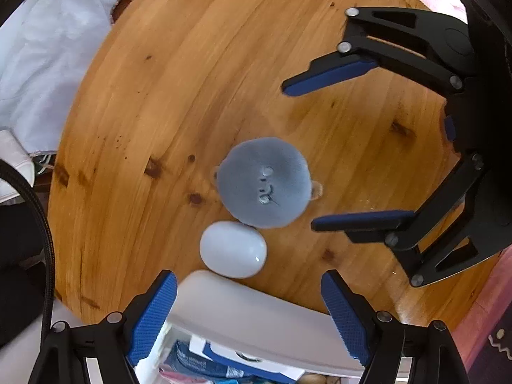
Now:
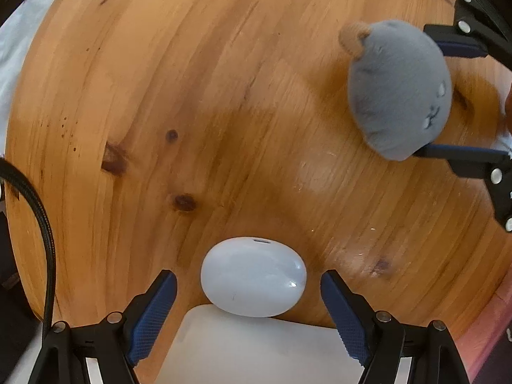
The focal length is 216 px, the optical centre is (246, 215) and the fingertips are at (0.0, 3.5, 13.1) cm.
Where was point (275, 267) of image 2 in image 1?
[247, 246]
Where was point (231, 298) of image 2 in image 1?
[218, 265]
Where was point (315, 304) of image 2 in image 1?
[281, 279]
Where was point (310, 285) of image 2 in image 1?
[270, 262]
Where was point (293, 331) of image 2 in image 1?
[266, 300]
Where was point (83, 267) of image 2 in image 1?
[116, 243]
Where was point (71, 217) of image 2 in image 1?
[111, 205]
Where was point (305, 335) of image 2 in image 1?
[279, 303]
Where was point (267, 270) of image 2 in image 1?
[242, 247]
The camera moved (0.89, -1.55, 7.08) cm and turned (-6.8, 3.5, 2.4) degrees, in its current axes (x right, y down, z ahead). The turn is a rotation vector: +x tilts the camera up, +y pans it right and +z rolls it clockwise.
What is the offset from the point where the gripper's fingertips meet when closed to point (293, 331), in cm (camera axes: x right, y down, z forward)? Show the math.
Match in image 1: (266, 300)
Lens distortion: noticeable, but triangulation still works here
With the camera's turn undone = (266, 300) rotated by (6.8, -3.5, -2.4) degrees = (255, 271)
Parallax in y = 271 - 331 = -60 px
Pixels from centre = 271 - 215 = 56 px
Depth = (focal length * move down - pixels from centre * move ahead) / parallax = (216 * (-1.55) - 56 * 7.08) / (-60) = (-334.8 - 396.48) / (-60) = -731.28 / (-60) = 12.2 cm
Right of the camera: about 3.0 cm
Down from the camera: about 7.5 cm
Offset = (right, down, depth) - fingertips = (3.0, 7.5, 12.2) - (0.0, 3.5, 13.1) = (3.0, 4.0, -0.9) cm
Would closing now pinch that exact spot? no
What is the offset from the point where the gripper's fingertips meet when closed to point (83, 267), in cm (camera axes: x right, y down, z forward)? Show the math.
Match in image 1: (116, 243)
Lens distortion: too large to triangulate
Depth: about 14.8 cm
Right of the camera: about -14.6 cm
Down from the camera: about 4.7 cm
Offset = (right, down, depth) - fingertips = (-14.6, 4.7, 14.8) - (0.0, 3.5, 13.1) = (-14.6, 1.2, 1.7) cm
Would closing now pinch that exact spot? no
